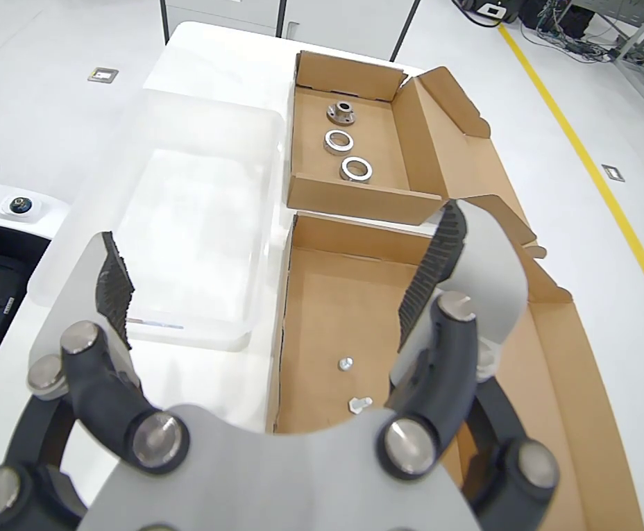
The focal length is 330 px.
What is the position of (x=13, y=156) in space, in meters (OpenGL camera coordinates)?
(-1.273, 0.431, -1.163)

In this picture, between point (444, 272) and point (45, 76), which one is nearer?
point (444, 272)

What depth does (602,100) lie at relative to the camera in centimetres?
262.8

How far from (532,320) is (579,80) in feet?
10.81

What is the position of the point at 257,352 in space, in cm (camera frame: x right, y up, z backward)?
(-7.6, -9.5, -37.5)

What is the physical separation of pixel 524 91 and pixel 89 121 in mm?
2801

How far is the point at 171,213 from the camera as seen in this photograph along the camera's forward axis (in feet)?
1.37

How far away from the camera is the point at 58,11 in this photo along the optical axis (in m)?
1.62

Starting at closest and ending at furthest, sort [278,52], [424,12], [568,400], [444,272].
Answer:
[444,272] → [568,400] → [278,52] → [424,12]

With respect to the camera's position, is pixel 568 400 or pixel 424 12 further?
pixel 424 12

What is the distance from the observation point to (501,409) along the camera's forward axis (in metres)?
0.08

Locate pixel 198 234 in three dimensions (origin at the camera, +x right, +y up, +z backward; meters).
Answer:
(-0.165, 0.038, -0.417)

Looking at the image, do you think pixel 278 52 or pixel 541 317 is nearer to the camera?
pixel 541 317

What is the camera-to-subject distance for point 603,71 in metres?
2.97

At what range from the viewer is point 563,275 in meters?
1.57

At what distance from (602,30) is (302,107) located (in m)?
5.11

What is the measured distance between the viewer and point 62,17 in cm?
160.3

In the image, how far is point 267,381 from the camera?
364mm

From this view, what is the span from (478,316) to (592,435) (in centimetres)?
51.7

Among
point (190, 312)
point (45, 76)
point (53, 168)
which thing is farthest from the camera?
point (45, 76)

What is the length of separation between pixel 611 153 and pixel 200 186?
9.279 feet

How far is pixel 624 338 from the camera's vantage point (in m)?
1.49

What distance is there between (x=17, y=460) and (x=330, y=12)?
1.11m
